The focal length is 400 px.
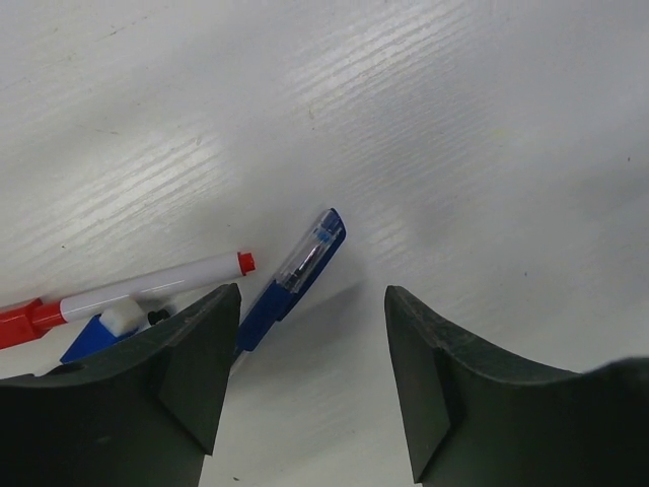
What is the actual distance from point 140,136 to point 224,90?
34 mm

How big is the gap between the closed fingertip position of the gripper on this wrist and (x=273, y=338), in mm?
32

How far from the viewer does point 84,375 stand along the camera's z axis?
0.217ft

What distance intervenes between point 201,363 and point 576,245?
0.17 m

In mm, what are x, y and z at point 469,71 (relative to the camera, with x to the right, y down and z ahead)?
(56, -70, 155)

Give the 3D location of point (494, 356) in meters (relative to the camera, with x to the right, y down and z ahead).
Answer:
(0.034, 0.022, 0.080)

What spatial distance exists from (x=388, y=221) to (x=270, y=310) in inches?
2.36

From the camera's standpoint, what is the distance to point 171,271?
0.494 feet

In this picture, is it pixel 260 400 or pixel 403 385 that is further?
pixel 260 400

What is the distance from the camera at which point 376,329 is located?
0.17 metres

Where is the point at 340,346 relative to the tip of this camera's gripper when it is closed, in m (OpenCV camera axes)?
(0.011, 0.026, 0.023)

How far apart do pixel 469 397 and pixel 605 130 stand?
164 millimetres

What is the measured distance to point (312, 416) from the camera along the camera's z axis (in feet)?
0.58

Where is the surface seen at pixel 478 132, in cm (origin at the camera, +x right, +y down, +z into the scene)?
(6.1, -4.7, 16.1)

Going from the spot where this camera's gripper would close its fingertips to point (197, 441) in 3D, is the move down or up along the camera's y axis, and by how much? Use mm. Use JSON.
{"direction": "down", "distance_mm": 32}

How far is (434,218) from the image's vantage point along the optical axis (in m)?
0.17

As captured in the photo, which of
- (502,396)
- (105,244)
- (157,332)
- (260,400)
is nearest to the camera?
(502,396)

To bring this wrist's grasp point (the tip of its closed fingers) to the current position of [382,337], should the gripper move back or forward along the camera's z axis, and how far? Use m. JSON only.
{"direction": "forward", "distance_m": 0.025}

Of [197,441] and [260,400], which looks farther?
[260,400]

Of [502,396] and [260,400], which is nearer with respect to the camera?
[502,396]

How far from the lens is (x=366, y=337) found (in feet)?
0.57

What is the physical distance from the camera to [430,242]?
6.62 inches

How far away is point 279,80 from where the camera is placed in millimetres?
145

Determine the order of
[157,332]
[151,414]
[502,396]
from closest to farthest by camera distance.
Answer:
[502,396], [151,414], [157,332]

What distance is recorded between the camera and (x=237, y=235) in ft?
0.51

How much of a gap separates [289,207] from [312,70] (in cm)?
5.1

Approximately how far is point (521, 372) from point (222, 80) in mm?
131
